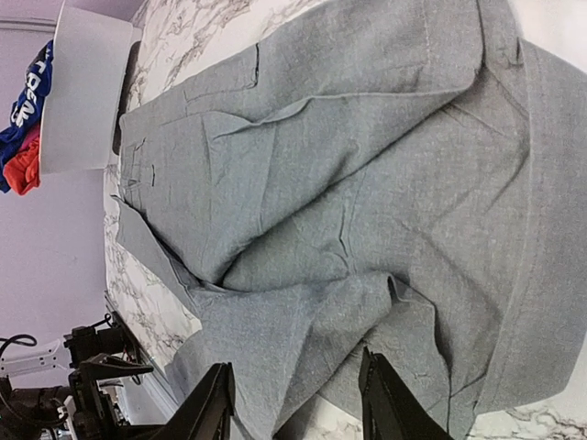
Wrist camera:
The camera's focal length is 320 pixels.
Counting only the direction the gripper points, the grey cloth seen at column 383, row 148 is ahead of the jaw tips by 0.091 m.
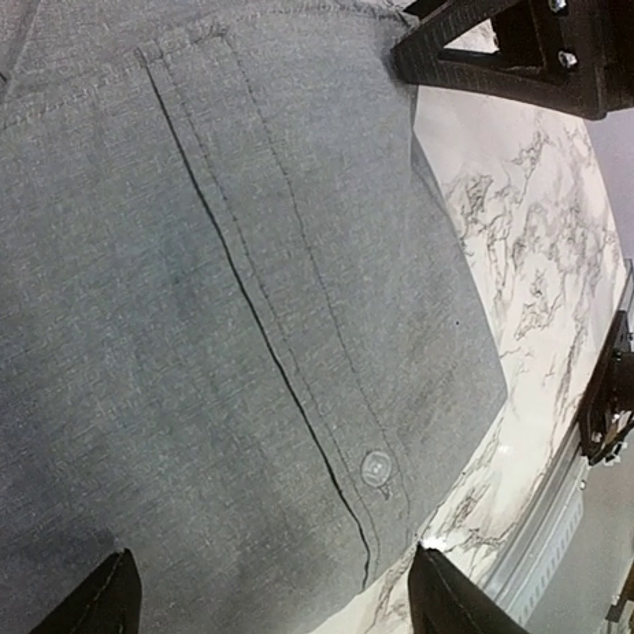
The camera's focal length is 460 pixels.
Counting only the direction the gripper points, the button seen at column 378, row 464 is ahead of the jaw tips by 0.080 m.
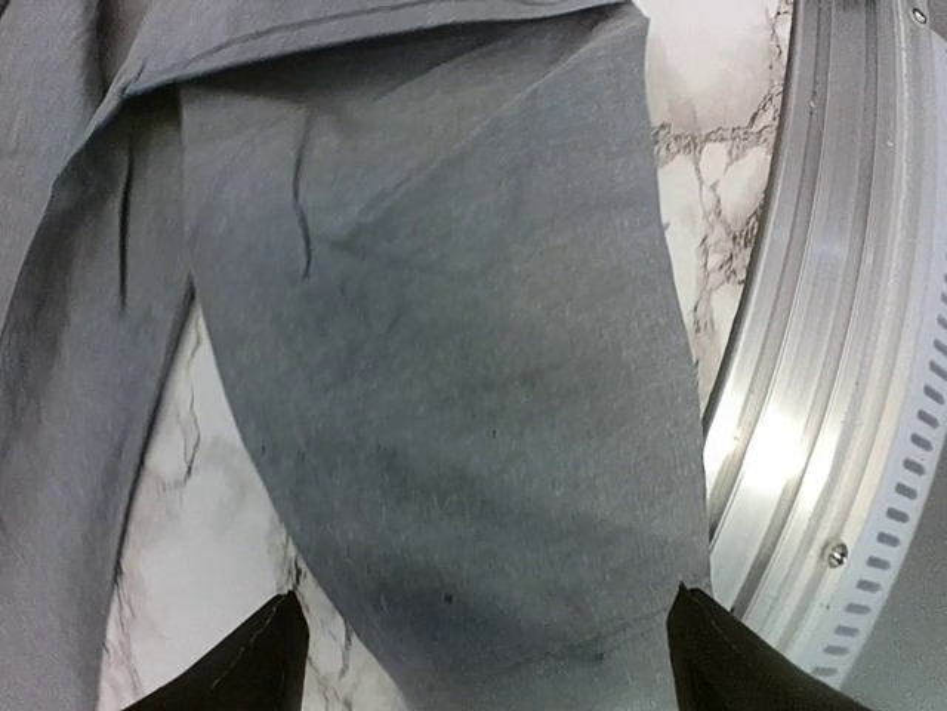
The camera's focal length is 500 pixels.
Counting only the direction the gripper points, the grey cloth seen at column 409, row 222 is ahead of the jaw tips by 0.088 m.
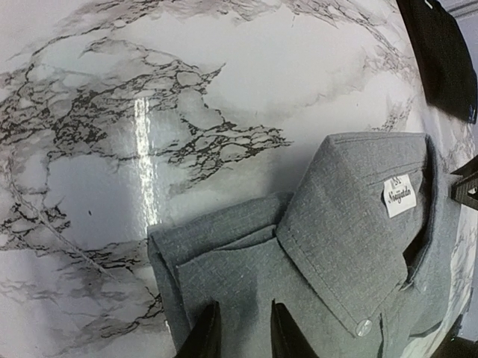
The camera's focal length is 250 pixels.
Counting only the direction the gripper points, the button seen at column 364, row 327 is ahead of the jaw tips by 0.017 m.
